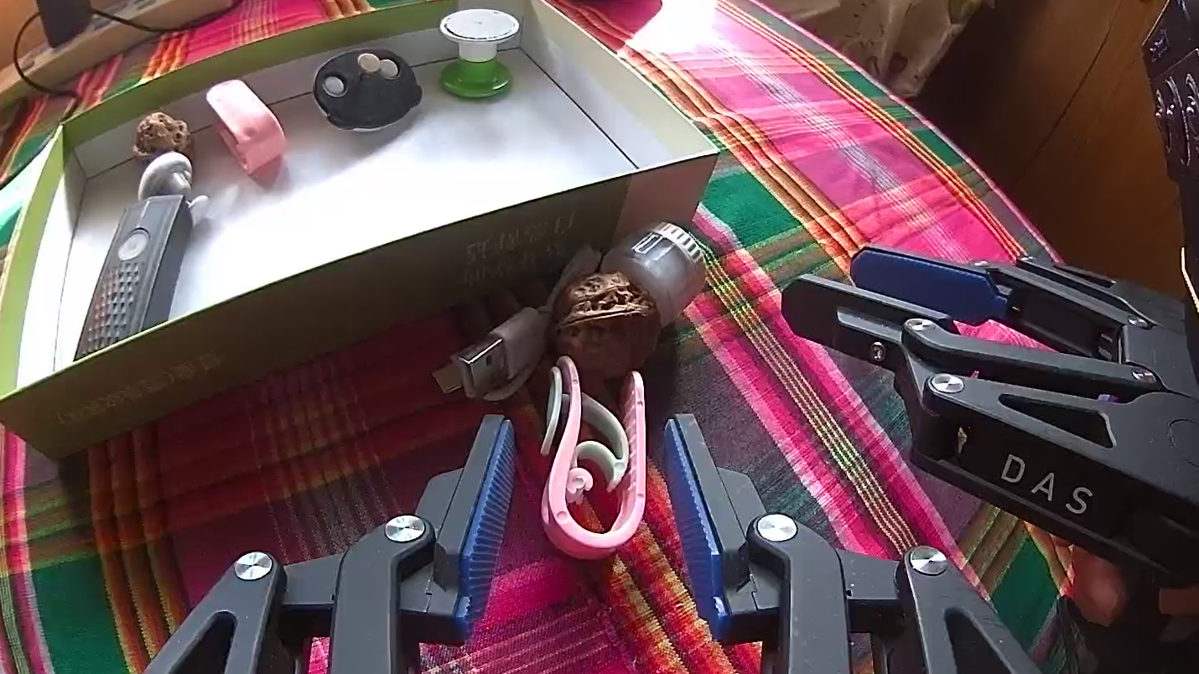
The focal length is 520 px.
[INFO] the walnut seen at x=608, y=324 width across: 0.028 meters
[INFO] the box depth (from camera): 0.161 meters
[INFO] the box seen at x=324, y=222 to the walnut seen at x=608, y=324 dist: 0.107 meters
